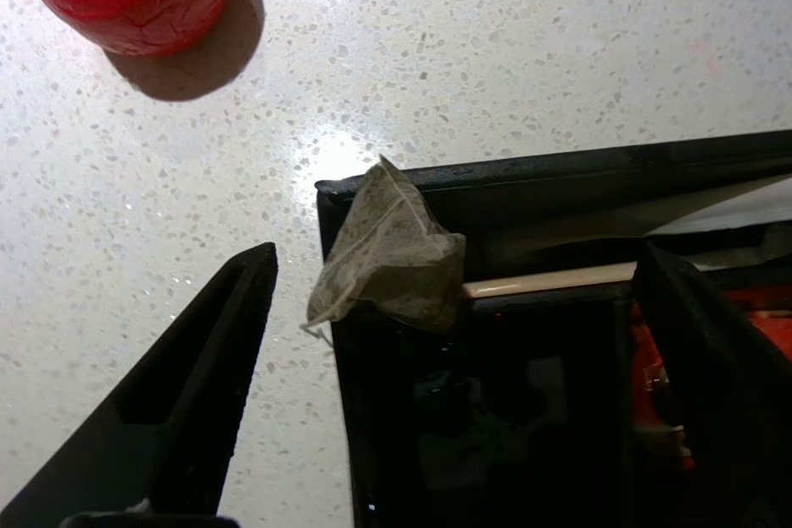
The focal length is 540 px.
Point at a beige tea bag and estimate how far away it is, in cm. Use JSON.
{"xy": [387, 264], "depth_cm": 12.6}
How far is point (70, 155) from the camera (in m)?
0.237
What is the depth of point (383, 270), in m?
0.127
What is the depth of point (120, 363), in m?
0.237
